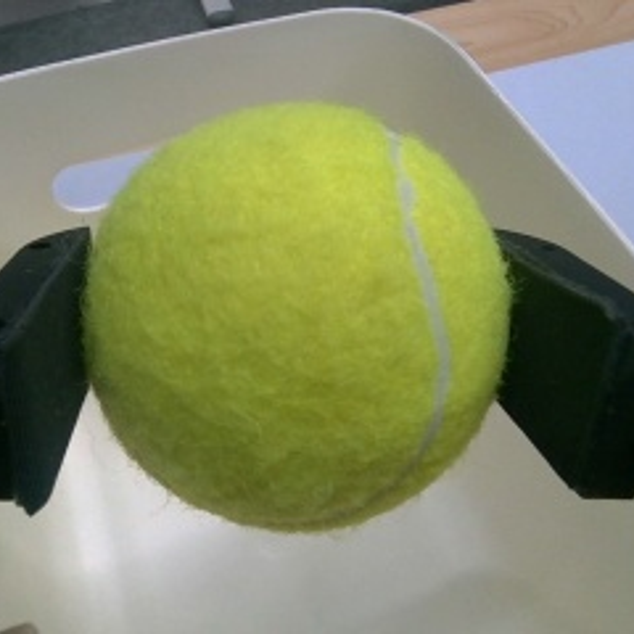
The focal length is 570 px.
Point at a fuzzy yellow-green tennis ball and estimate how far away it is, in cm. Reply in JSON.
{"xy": [297, 294], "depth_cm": 7.7}
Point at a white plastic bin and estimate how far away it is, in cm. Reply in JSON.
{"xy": [503, 556], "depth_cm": 22.8}
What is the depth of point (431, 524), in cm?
24.2
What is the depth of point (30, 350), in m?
0.080
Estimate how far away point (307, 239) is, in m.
0.077
